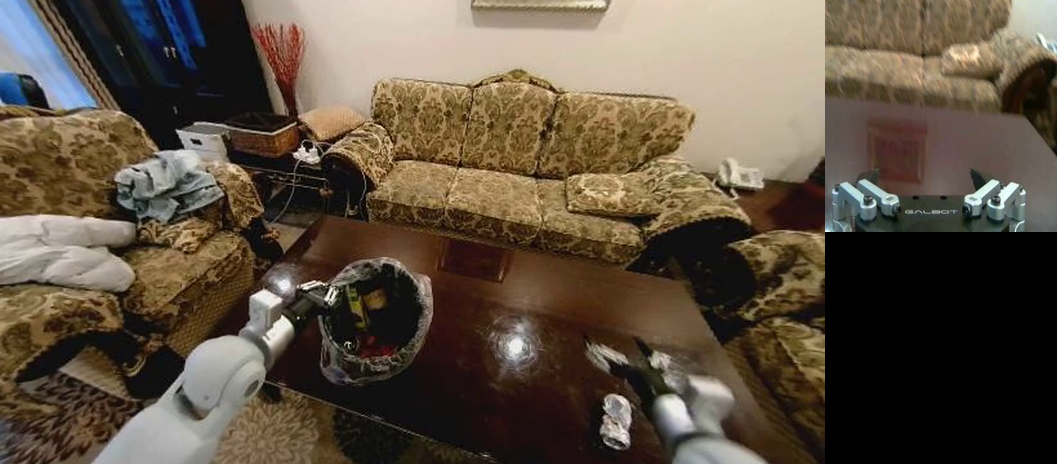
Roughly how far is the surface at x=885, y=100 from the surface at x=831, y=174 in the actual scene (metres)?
0.69
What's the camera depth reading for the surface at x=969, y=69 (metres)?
1.35
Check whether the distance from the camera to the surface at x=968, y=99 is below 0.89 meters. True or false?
false
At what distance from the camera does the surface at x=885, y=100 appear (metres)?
1.17
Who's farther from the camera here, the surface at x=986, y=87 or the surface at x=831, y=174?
surface at x=986, y=87
